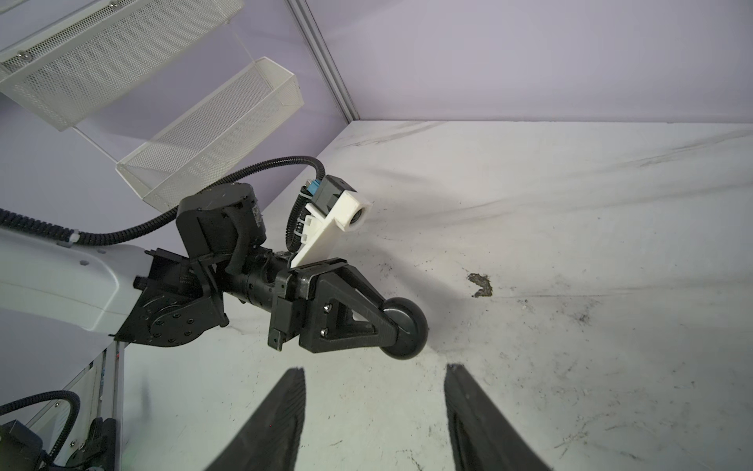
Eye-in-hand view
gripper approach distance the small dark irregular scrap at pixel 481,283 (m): 0.17
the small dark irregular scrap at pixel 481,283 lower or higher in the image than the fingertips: higher
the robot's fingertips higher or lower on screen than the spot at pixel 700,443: higher
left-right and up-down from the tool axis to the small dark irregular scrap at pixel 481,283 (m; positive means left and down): (-0.12, 0.09)
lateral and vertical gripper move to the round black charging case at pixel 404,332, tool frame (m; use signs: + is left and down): (-0.03, 0.08)
